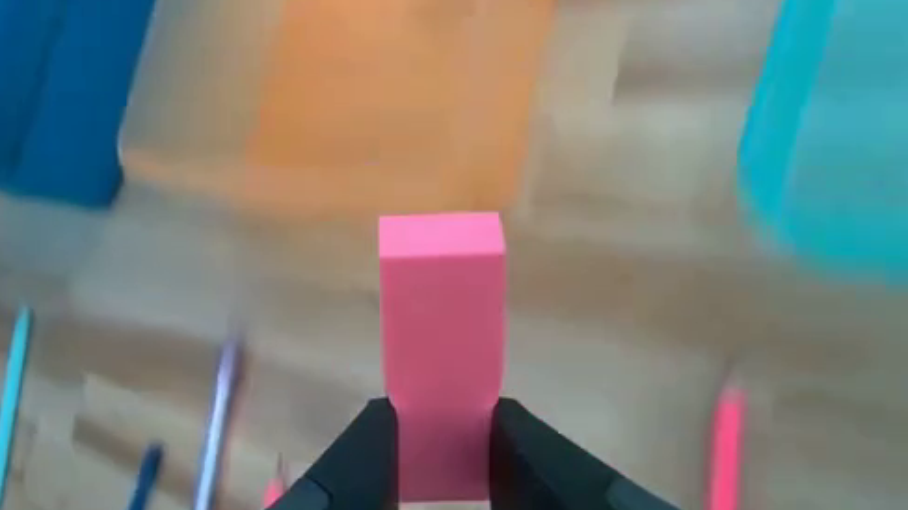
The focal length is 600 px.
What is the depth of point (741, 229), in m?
0.21
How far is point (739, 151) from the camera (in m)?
0.21
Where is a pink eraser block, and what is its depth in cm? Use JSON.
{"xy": [443, 276], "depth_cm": 9.0}
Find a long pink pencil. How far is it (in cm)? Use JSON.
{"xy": [734, 399], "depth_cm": 19.9}
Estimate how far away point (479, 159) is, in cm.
26.5
